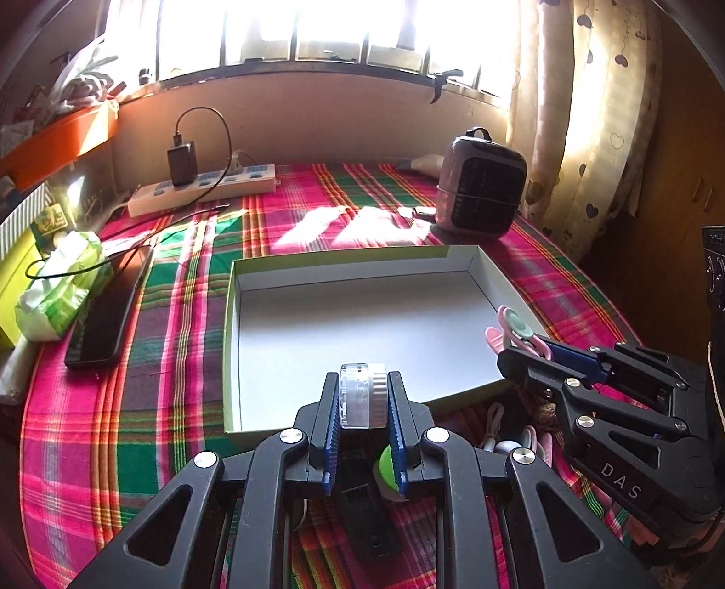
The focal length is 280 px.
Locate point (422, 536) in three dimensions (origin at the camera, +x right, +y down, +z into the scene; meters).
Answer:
(0.036, 0.140, 0.117)

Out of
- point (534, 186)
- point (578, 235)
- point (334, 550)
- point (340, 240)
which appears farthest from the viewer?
point (578, 235)

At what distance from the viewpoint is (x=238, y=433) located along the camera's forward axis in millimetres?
121

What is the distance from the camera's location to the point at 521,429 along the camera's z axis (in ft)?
0.572

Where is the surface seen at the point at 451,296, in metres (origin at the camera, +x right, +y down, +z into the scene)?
(0.088, 0.001, 0.269)

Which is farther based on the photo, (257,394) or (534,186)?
(534,186)

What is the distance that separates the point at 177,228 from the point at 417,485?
394 millimetres

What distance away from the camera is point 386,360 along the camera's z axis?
0.208 meters

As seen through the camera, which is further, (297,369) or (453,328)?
(453,328)

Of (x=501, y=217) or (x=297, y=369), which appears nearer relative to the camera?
(x=297, y=369)

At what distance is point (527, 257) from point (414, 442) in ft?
1.247

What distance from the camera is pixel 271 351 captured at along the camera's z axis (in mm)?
200

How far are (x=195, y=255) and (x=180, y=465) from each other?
223mm

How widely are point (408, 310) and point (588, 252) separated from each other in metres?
0.958

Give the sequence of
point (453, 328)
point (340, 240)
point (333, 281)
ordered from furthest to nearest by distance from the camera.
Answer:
point (340, 240) > point (333, 281) > point (453, 328)

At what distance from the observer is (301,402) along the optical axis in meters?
0.175

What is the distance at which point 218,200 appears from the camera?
37.9 centimetres

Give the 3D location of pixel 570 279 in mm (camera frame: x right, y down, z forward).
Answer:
(313, -27, 342)

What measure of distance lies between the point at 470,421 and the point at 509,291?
12.9cm

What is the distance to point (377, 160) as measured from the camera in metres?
0.577

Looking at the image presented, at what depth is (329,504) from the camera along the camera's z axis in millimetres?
130

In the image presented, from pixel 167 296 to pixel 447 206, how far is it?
33.4 cm

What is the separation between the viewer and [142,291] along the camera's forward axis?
227mm
